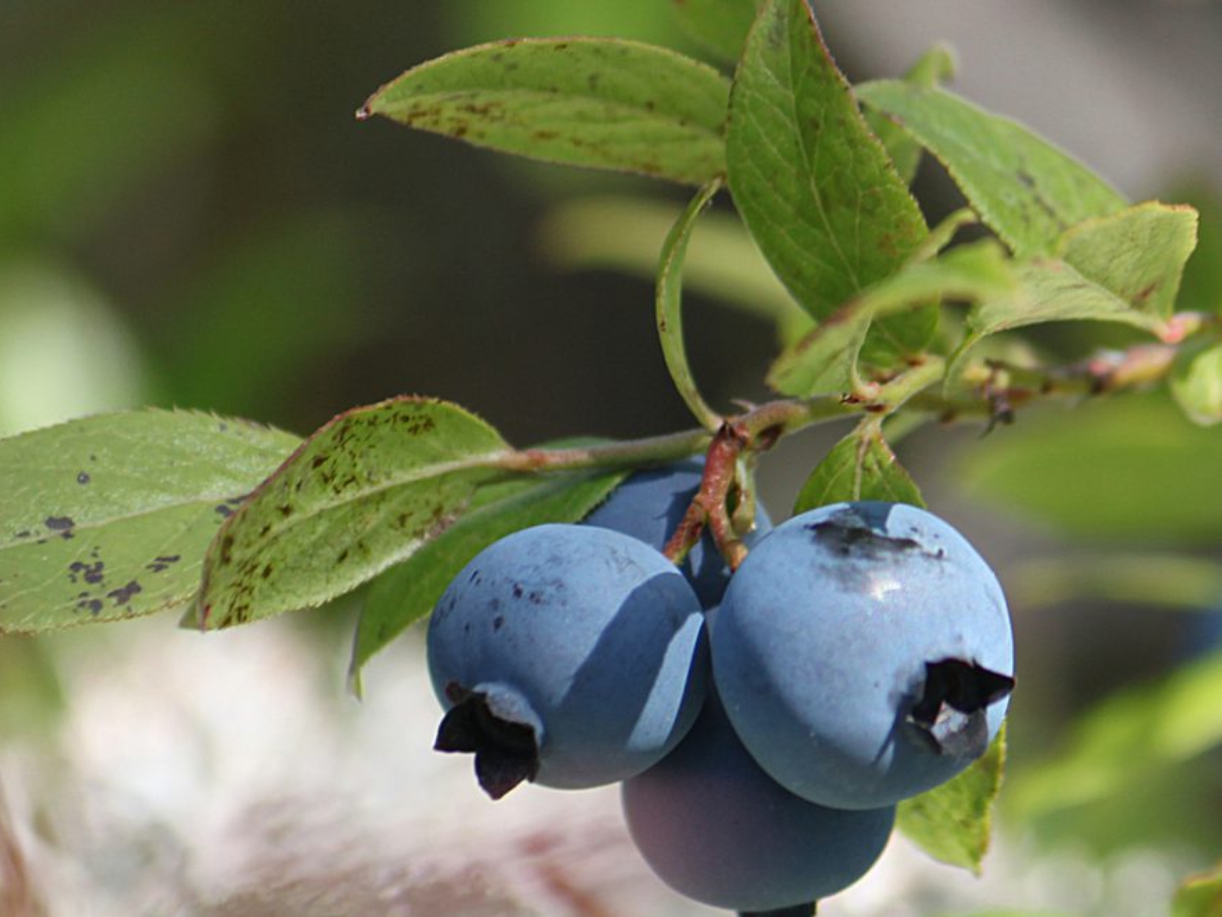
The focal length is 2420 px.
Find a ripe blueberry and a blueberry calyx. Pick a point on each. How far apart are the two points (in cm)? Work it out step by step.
Ripe blueberry: pixel (864, 655), depth ≈ 8.3 cm
Blueberry calyx: pixel (488, 742), depth ≈ 8.6 cm
Offset across the image ≈ 1.3 cm
Depth offset = 8.6 − 8.3 = 0.3 cm
Total distance = √(offset across the image² + depth offset²) = √(1.3² + 0.3²) = 1.3 cm
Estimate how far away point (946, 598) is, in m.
0.08
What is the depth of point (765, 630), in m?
0.08
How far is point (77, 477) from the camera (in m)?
0.09
